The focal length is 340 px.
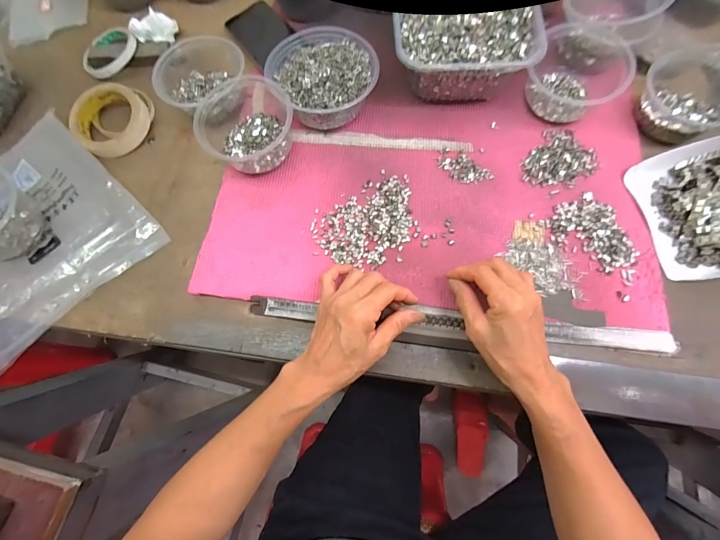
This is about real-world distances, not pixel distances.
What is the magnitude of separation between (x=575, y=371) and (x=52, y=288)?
0.60 meters

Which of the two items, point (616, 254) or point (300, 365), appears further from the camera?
point (616, 254)

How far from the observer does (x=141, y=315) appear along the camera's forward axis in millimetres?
390

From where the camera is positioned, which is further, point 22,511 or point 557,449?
point 22,511

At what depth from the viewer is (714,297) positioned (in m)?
0.38

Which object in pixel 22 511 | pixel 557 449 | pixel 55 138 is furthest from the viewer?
pixel 55 138

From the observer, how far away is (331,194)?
1.395 feet

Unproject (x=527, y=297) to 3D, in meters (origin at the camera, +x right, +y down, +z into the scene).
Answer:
(0.146, 0.024, 0.297)

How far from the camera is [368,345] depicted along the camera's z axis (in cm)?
31.9

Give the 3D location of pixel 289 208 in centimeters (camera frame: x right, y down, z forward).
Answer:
(-8.7, -7.6, 42.2)

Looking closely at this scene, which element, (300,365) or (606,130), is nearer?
(300,365)

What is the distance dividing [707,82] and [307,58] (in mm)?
539

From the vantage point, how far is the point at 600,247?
1.268 ft

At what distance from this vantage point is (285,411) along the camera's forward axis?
0.31 metres

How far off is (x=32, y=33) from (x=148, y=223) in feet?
1.43

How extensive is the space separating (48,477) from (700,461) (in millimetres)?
1144

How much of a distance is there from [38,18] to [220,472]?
0.76m

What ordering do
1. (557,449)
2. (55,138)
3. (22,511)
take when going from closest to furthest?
(557,449)
(22,511)
(55,138)

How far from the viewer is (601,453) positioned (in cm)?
29.2

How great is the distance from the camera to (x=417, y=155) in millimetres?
439

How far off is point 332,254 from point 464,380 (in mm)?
201

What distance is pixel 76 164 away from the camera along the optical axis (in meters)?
0.44

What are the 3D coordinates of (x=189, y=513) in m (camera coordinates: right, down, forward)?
(-0.145, 0.207, 0.290)
